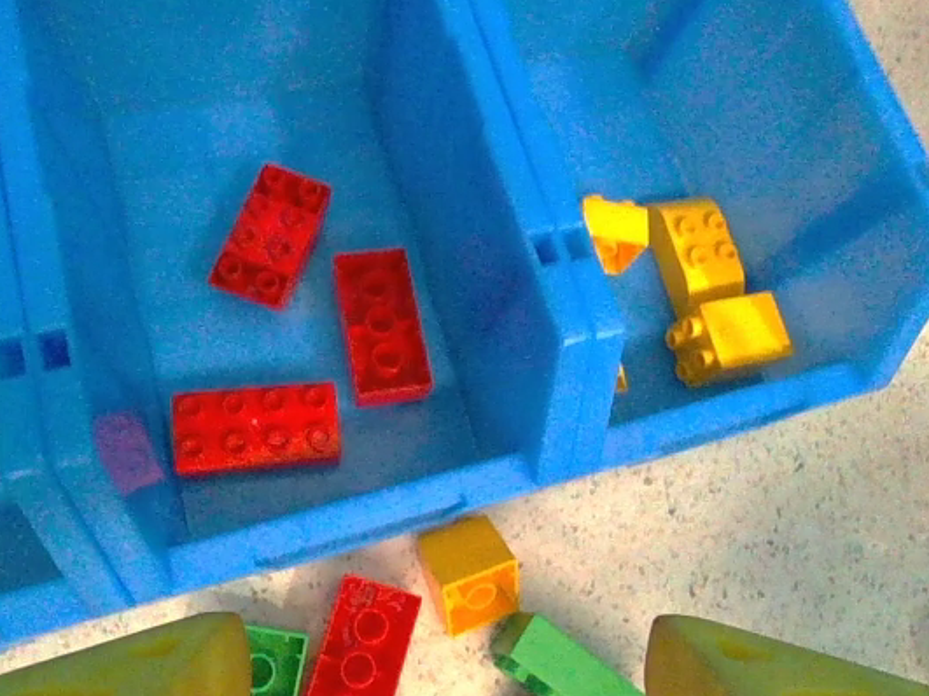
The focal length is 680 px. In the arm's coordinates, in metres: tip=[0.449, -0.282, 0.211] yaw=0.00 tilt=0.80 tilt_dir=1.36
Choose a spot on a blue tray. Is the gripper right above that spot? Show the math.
Blue tray: pixel (558, 420)
Spot straight below the gripper: (349, 629)
Error right in the image ~ 0.061 m
Error up in the image ~ 0.067 m
Image right, in the arm's axes = (cos(yaw), sin(yaw)) = (cos(0.00), sin(0.00)) = (1.000, 0.000)
Image up, in the arm's axes = (-sin(yaw), cos(yaw)) = (0.000, 1.000)
Move = error right * image right + error up * image up = 0.061 * (1.000, 0.000) + 0.067 * (0.000, 1.000) = (0.061, 0.067) m
New position = tip + move = (0.449, -0.282) + (0.061, 0.067) = (0.510, -0.215) m
Distance to move = sqrt(0.061**2 + 0.067**2) = 0.091 m
Lined up (within 0.02 m)? 0.091 >= 0.02, so no
